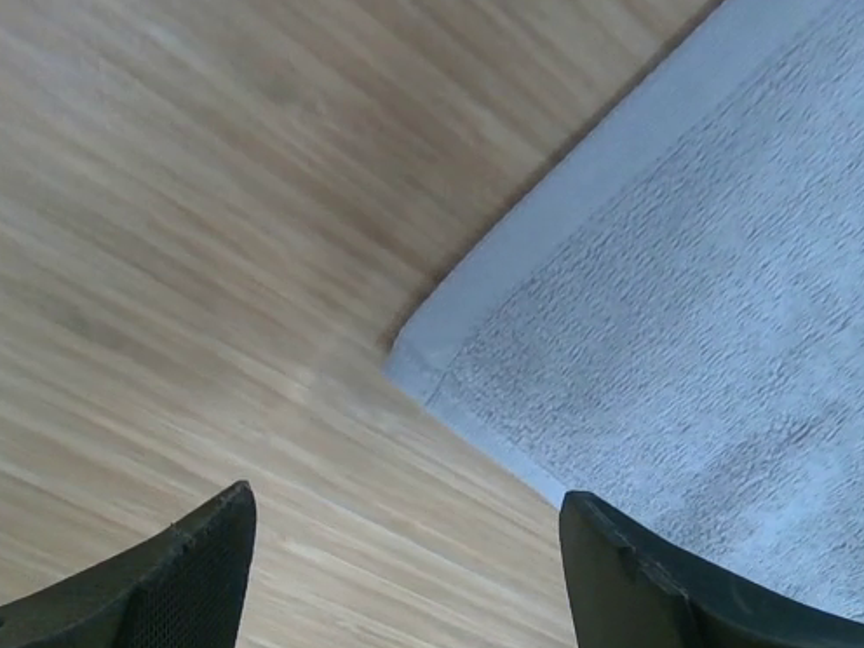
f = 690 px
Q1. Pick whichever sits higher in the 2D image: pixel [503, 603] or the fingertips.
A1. The fingertips

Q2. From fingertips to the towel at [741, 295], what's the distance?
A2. Approx. 9.0 centimeters

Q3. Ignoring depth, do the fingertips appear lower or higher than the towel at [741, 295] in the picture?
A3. Lower

